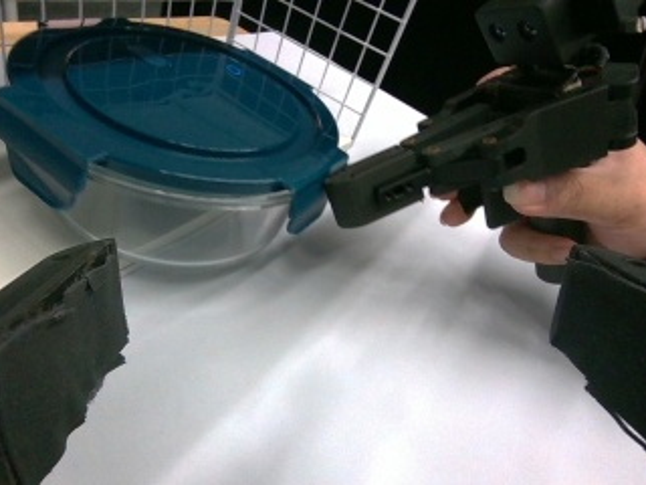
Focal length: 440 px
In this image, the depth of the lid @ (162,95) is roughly 20.1 cm.
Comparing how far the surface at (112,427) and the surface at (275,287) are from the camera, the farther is the surface at (275,287).
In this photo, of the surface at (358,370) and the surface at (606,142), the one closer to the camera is the surface at (606,142).
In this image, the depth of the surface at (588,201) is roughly 20.3 cm.
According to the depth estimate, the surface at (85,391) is 6.8 cm from the camera.
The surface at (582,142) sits 18.3 cm from the camera.
